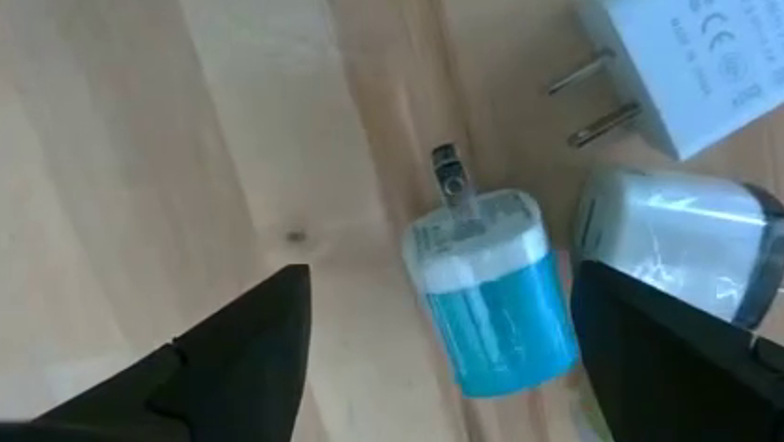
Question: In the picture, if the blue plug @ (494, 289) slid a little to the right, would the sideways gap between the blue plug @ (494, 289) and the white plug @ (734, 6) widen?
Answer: no

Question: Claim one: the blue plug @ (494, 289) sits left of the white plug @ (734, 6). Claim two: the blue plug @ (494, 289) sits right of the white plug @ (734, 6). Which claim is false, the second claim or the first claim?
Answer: the second claim

